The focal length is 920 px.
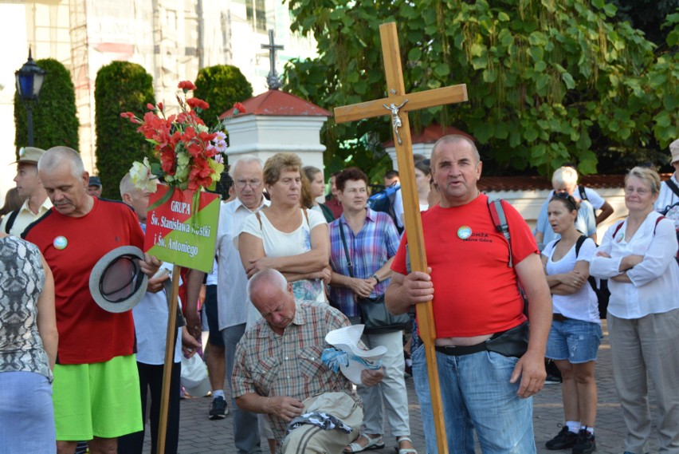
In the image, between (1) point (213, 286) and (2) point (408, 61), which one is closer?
(1) point (213, 286)

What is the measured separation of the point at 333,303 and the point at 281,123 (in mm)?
4343

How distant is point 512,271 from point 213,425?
15.2ft

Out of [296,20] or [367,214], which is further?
[296,20]

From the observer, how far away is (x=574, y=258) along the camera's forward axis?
276 inches

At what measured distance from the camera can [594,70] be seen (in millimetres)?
14625

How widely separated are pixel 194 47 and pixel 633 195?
2372 centimetres

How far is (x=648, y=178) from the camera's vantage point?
21.1 feet

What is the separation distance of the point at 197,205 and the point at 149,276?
1.93 ft

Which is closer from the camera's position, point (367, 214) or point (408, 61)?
point (367, 214)

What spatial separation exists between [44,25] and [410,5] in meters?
16.0

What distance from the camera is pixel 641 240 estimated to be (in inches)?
255

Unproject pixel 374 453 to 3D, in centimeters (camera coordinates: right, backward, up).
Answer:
(27, -701, -173)

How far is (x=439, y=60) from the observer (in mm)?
14359

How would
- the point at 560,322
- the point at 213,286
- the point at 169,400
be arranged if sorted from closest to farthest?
the point at 169,400 → the point at 560,322 → the point at 213,286

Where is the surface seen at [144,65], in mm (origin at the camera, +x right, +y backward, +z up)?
(-5904, -27766, 4878)

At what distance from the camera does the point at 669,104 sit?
46.7 ft

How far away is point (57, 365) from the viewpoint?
5137mm

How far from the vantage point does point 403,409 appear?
6.98 metres

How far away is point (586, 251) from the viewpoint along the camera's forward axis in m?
6.94

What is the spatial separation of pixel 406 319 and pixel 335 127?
8.61 m

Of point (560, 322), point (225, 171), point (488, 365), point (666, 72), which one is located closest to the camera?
point (488, 365)

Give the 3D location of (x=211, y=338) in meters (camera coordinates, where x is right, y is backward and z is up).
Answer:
(-1.16, -8.28, -1.01)
